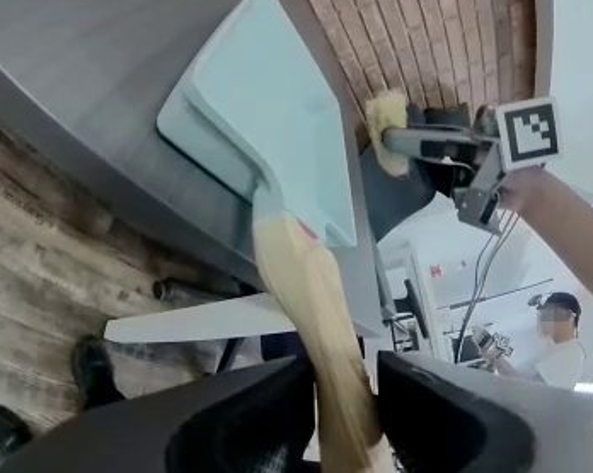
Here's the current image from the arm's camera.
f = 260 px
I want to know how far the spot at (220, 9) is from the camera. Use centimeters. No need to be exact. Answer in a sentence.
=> The spot at (220, 9) sits 18 cm from the camera.
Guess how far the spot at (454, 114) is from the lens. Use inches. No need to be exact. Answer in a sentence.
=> The depth of the spot at (454, 114) is 30 in.
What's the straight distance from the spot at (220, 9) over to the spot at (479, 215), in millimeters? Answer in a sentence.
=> The segment joining the spot at (220, 9) and the spot at (479, 215) has a length of 335 mm.
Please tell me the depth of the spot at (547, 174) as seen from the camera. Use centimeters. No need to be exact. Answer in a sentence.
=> Seen from the camera, the spot at (547, 174) lies at a depth of 20 cm.
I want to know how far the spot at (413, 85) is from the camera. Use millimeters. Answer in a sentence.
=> In this image, the depth of the spot at (413, 85) is roughly 760 mm.
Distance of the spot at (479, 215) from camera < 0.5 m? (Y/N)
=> Y
